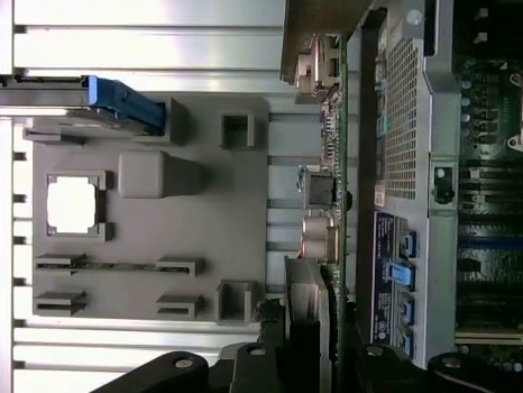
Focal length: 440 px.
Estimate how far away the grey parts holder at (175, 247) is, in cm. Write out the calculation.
Real size: about 21.5 cm
Edges: (34, 206), (266, 209)
Apparent size = sqrt((266 - 34)^2 + (209 - 206)^2) = 232 px
Depth = focal length * real size / apparent size = 440 * 21.5 / 232 = 40.8 cm
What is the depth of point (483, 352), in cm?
38.9
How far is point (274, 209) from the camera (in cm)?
41.0
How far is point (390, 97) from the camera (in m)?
0.340
